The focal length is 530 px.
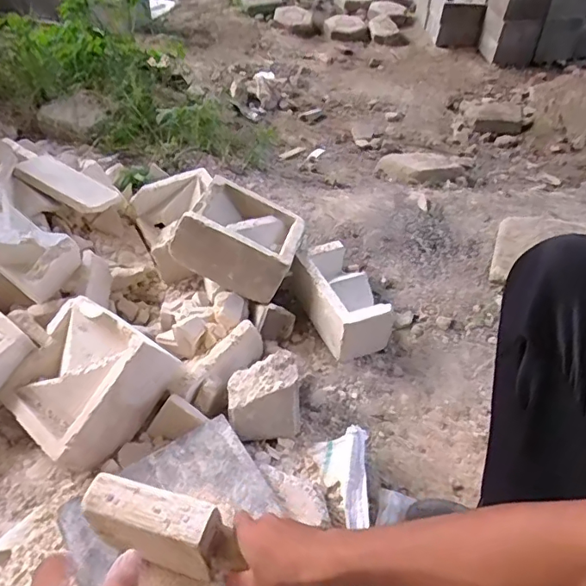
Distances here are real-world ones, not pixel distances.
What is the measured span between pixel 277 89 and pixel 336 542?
2.008 meters

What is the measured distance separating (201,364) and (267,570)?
0.355 metres

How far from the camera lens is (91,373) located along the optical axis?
2.496ft

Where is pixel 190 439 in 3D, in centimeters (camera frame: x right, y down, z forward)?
(-14.2, 20.4, 73.1)

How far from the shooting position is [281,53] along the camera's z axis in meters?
2.357

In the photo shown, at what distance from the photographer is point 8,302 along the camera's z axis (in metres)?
0.946

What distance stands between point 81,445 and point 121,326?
0.180 metres

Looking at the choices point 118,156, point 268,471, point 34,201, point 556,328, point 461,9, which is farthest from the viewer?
point 461,9

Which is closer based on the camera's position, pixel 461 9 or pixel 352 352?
pixel 352 352

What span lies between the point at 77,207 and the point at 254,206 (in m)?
0.367

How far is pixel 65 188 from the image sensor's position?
108.8cm

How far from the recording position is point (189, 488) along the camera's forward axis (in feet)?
2.246

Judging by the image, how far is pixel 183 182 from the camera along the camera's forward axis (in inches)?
44.57

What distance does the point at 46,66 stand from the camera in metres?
1.516

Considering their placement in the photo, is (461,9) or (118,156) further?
(461,9)

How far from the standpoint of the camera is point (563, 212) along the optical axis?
1.285 meters

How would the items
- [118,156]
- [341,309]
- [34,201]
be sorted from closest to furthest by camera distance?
[341,309] < [34,201] < [118,156]

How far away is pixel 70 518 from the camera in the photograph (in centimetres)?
65.8

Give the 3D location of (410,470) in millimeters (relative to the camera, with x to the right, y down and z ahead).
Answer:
(171, 259, 768)

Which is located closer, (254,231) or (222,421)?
(222,421)

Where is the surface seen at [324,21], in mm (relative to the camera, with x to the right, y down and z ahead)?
(154, -1335, 2589)

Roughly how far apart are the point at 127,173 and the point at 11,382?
0.563m

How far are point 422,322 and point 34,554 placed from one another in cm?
68.7
